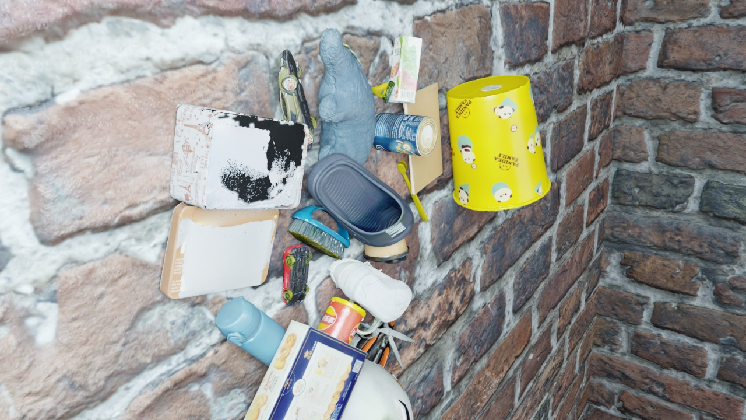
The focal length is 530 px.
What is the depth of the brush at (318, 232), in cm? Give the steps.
Edges: (292, 214), (349, 244)
True size parallel to the image plane ~ 11.0 cm
Size in pixels = sqrt((349 - 292)**2 + (244 - 214)**2) = 64 px
Distance = focal length * true size / size in pixels = 530 * 11.0 / 64 = 91.1 cm
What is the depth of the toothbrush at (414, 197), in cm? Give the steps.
Edges: (400, 161), (427, 221)
True size parallel to the image plane ~ 14.6 cm
Size in pixels = sqrt((427 - 400)**2 + (221 - 161)**2) = 66 px
Distance = focal length * true size / size in pixels = 530 * 14.6 / 66 = 117.2 cm
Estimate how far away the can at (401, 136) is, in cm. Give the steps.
Edges: (375, 131), (436, 138)
True size parallel to the image plane ~ 11.8 cm
Size in pixels = sqrt((436 - 375)**2 + (138 - 131)**2) = 61 px
Distance = focal length * true size / size in pixels = 530 * 11.8 / 61 = 102.5 cm
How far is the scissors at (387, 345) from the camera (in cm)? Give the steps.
Edges: (361, 322), (403, 368)
True size parallel to the image plane ~ 13.1 cm
Size in pixels = sqrt((403 - 361)**2 + (368 - 322)**2) = 62 px
Distance = focal length * true size / size in pixels = 530 * 13.1 / 62 = 112.0 cm
